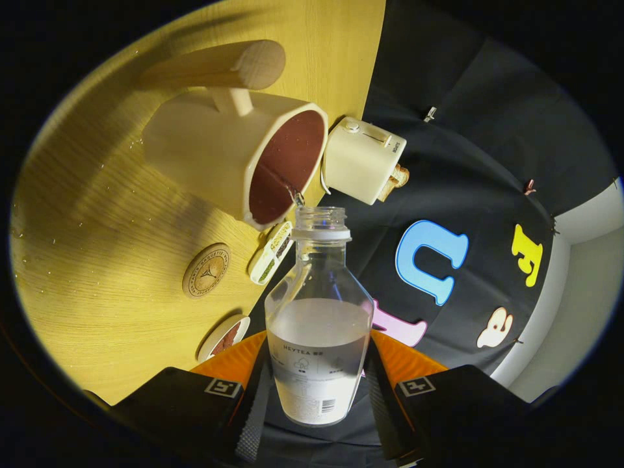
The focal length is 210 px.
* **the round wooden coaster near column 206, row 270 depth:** 23.9 cm
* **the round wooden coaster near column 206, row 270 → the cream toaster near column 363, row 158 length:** 37.0 cm
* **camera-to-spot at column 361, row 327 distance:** 9.5 cm
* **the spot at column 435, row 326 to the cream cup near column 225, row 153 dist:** 87.9 cm
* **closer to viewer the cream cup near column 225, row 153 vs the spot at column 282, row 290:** the cream cup near column 225, row 153
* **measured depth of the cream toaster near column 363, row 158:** 40.6 cm
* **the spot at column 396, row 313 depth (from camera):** 66.5 cm
